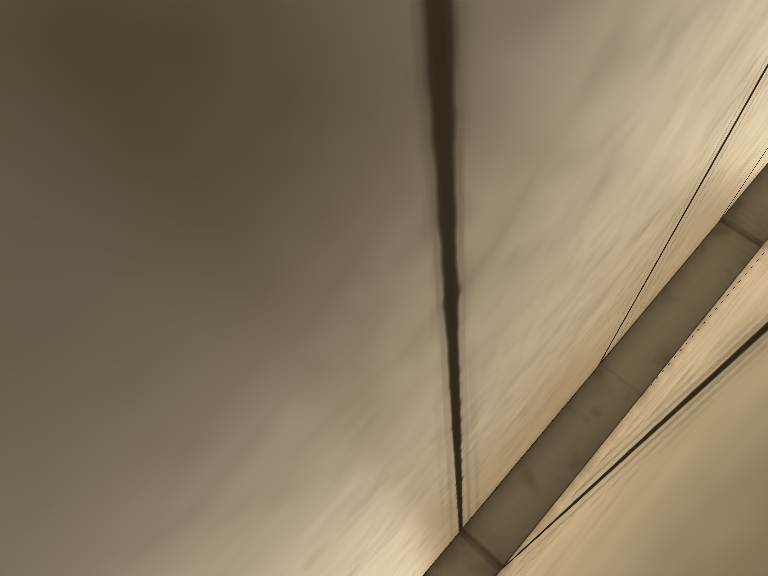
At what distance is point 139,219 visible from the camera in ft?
0.31

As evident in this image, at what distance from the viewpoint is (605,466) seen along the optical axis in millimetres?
309

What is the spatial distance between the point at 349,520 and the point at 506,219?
0.17 meters

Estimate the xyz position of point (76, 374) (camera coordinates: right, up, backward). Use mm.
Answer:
(-44, -13, -105)

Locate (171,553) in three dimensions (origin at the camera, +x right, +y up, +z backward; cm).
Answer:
(-5.3, -6.6, -18.1)

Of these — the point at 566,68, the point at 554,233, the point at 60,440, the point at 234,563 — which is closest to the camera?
the point at 60,440

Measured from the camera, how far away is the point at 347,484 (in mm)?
283

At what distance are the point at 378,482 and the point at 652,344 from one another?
0.80 metres

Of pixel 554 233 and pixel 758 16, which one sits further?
pixel 758 16

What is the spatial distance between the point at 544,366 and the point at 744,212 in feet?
2.36

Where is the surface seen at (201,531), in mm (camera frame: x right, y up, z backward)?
(-47, -63, -188)

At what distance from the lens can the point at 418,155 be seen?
0.15 meters

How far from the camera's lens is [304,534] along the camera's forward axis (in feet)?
0.92

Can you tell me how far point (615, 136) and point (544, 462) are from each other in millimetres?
782

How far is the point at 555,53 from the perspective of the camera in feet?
0.56

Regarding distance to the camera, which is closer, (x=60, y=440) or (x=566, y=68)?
(x=60, y=440)

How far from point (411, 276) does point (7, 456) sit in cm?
10.8

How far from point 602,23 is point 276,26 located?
117mm

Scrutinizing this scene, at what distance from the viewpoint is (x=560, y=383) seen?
0.74 metres

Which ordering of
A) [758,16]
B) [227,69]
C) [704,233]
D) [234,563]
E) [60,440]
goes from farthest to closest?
[704,233], [758,16], [234,563], [60,440], [227,69]

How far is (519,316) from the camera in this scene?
1.116ft

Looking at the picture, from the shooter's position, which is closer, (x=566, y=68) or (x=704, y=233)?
(x=566, y=68)

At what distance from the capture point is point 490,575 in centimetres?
93.1
